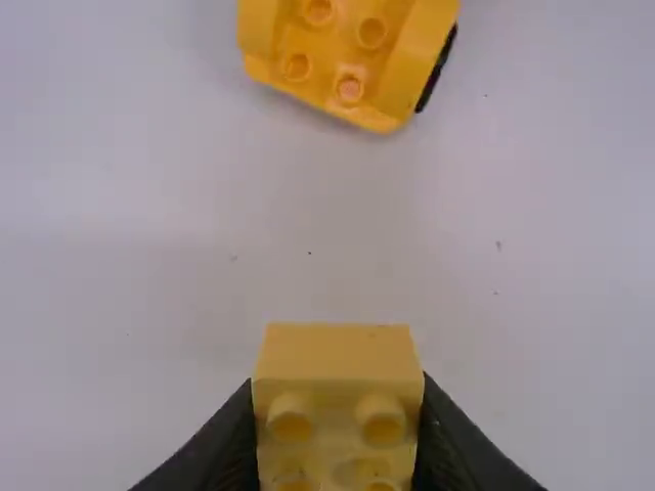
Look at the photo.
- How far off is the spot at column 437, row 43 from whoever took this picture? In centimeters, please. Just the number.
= 10.3
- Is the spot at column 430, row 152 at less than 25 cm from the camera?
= Yes.
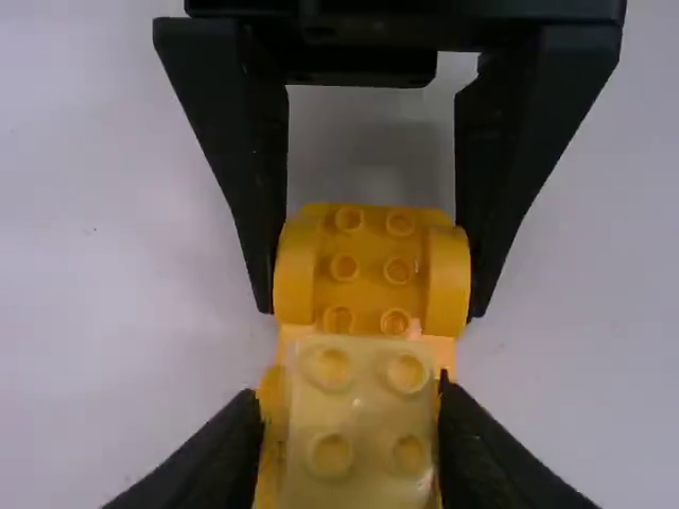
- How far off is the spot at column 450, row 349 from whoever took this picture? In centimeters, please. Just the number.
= 11.9
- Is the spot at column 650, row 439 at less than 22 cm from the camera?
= Yes.
